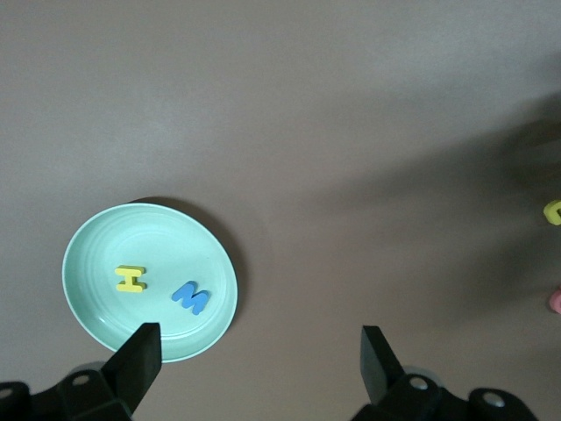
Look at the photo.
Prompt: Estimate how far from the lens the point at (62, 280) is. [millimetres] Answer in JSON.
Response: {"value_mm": 380}

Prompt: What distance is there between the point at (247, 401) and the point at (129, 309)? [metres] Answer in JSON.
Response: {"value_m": 0.199}

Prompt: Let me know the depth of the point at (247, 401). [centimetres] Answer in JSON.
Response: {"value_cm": 45.4}

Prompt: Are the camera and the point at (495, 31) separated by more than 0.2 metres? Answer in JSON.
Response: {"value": true}

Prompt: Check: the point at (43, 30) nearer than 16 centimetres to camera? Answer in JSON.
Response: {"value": false}

